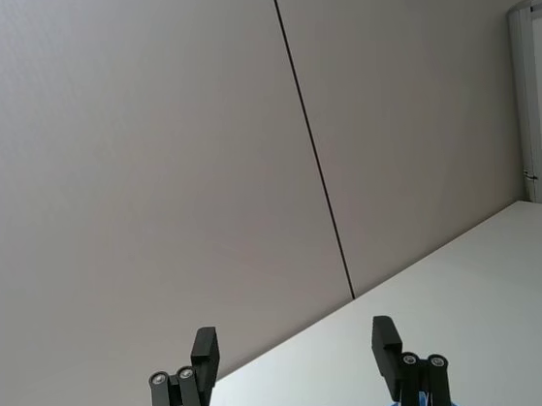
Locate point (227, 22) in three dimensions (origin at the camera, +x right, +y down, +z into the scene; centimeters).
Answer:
(-5.4, -22.2, 47.0)

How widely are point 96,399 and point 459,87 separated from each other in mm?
710

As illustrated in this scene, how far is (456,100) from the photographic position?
2.108 ft

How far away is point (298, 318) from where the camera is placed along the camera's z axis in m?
0.575

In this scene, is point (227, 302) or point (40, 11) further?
point (227, 302)

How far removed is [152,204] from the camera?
462 millimetres

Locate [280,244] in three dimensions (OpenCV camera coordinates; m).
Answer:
(0.014, 0.059, 0.546)

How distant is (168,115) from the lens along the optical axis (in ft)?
1.494

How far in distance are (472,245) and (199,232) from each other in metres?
0.468

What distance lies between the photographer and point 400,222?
0.637 meters

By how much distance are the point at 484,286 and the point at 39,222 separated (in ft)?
1.908

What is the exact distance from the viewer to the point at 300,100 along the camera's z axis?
1.728 feet

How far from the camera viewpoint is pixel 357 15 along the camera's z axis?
1.772 ft

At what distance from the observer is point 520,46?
0.649 metres

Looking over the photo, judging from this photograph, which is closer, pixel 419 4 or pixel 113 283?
pixel 113 283

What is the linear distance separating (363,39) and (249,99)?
198 mm

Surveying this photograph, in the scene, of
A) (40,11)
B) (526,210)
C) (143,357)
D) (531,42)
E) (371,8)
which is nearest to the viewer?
(40,11)

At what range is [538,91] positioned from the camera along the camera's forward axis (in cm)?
64.8

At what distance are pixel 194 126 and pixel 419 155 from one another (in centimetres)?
37.5

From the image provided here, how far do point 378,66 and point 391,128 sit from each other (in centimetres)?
9.6

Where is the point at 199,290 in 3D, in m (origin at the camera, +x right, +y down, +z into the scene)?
(-0.094, 0.115, 0.502)

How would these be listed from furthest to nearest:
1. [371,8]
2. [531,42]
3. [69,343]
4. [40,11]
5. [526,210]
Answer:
[526,210], [531,42], [371,8], [69,343], [40,11]

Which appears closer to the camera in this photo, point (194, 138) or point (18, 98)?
point (18, 98)
